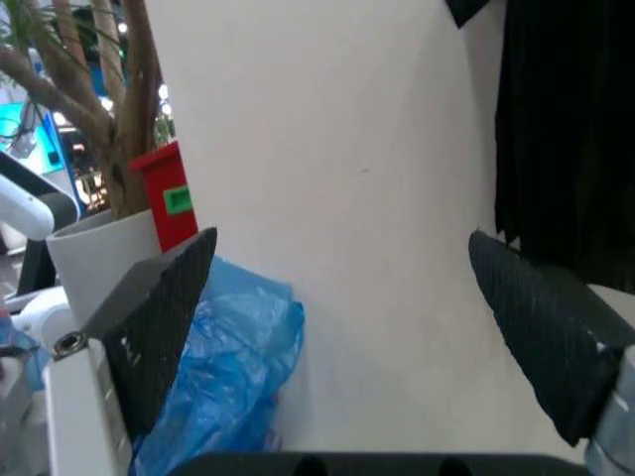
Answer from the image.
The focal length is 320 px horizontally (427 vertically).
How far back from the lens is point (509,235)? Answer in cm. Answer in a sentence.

Point (509,235) sits about 38.7 centimeters away.

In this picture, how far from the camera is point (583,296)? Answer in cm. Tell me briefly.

Roughly 8.3 centimeters from the viewpoint.

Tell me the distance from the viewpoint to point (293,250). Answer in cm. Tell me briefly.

Depth: 50.4 centimeters.

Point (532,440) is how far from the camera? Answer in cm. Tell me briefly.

About 53.8 centimeters.

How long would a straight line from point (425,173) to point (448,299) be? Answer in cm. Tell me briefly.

Straight line: 15.5 centimeters.

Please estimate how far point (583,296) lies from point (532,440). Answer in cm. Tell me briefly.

Around 59.4 centimeters, point to point.

